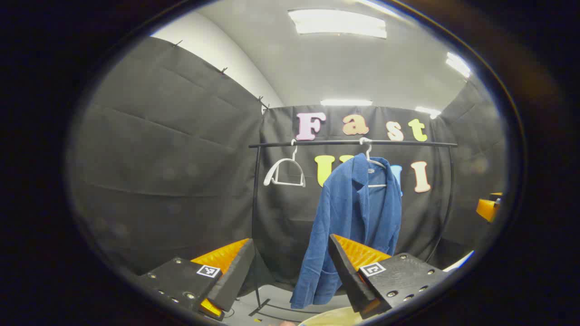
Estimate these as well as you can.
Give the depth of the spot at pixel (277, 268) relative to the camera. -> 93.6 centimetres
